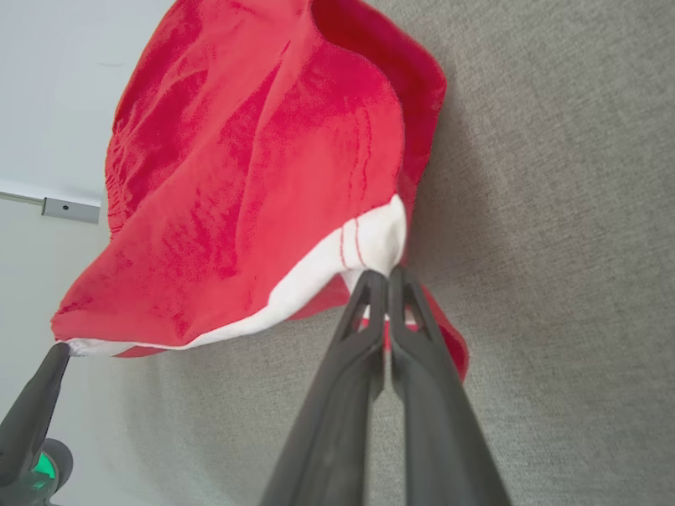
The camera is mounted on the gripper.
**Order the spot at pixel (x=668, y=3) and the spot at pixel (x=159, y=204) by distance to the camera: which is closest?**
The spot at pixel (x=668, y=3)

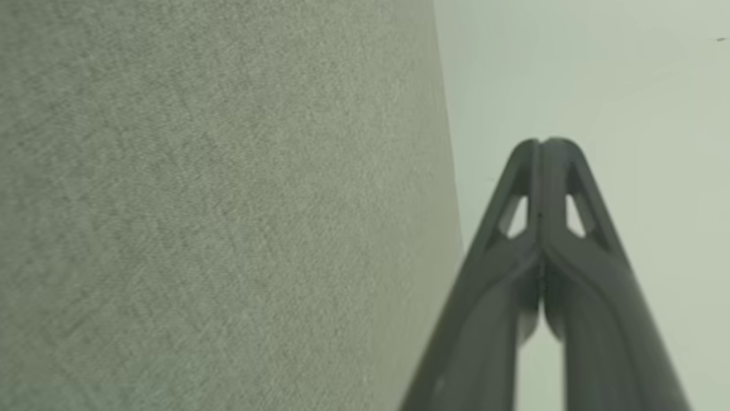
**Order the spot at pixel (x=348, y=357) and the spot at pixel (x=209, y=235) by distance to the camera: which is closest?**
The spot at pixel (x=209, y=235)

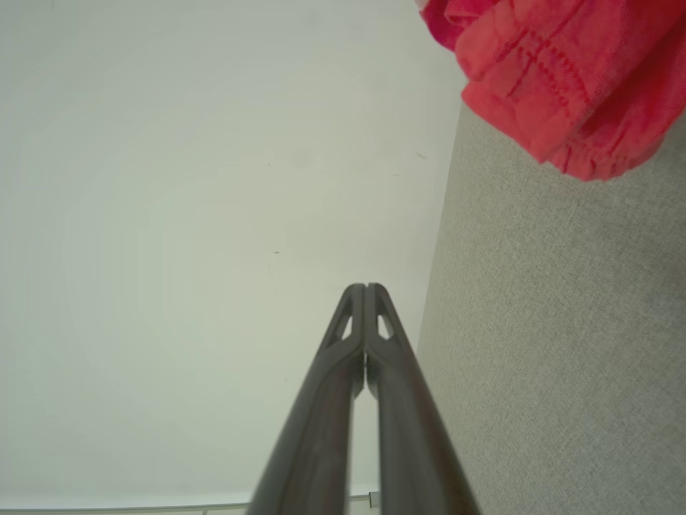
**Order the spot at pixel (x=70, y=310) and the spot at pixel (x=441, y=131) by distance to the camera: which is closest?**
The spot at pixel (x=441, y=131)

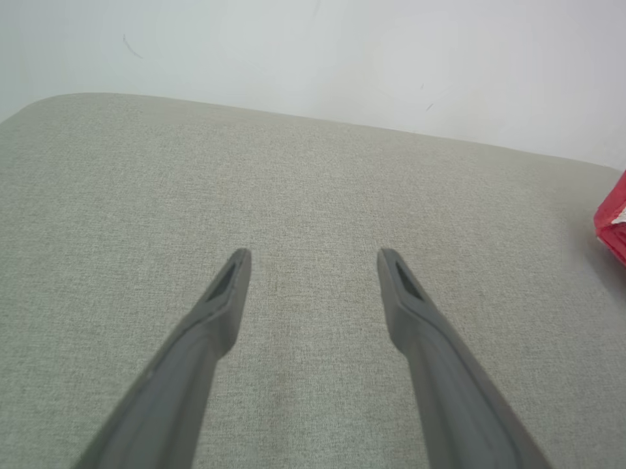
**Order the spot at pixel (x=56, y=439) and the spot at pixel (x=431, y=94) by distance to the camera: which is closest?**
The spot at pixel (x=56, y=439)

